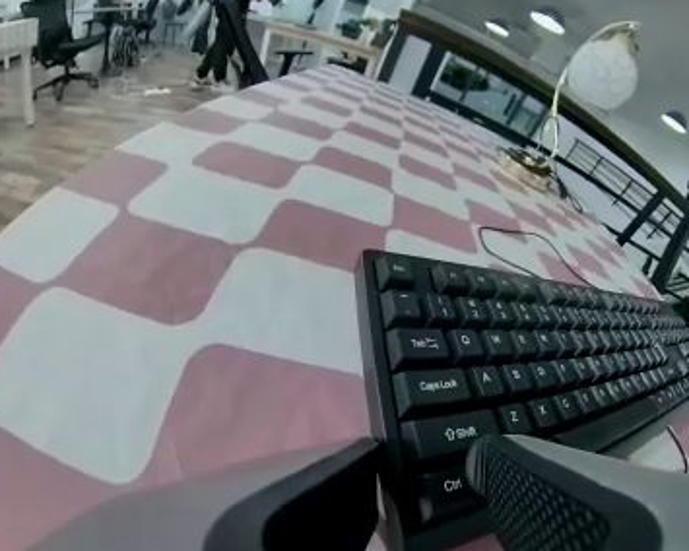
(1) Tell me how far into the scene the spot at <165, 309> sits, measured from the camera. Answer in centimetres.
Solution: 14.5
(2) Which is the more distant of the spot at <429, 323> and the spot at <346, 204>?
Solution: spot at <346, 204>
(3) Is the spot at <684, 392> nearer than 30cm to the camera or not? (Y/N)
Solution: Y
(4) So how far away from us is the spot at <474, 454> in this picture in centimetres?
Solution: 8.9
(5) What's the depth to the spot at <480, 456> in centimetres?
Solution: 8.6
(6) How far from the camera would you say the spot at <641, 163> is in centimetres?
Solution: 85.6
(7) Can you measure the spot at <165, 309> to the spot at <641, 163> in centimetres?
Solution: 167.2
